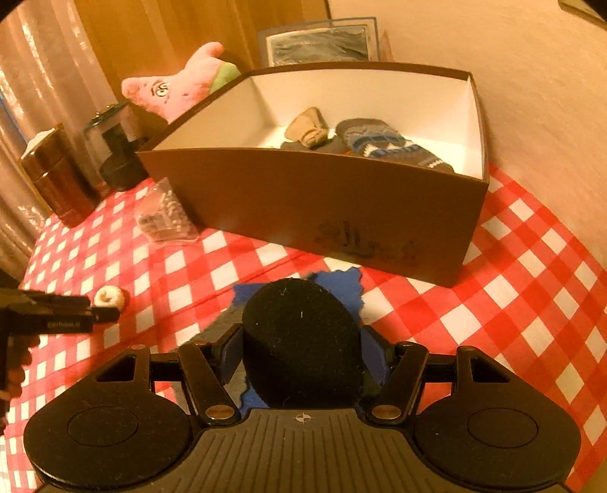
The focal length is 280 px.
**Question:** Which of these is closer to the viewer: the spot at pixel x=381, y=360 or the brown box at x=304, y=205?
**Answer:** the spot at pixel x=381, y=360

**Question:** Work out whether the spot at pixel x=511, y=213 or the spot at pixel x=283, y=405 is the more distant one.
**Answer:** the spot at pixel x=511, y=213

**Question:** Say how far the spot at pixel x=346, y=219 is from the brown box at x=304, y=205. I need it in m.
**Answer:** about 0.035 m

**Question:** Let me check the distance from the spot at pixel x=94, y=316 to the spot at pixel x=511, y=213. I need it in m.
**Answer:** about 0.453 m

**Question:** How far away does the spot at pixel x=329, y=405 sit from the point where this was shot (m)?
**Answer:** about 0.116 m

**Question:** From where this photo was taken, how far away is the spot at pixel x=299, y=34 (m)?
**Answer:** about 0.378 m

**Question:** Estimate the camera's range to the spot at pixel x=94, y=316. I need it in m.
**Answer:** about 0.220 m

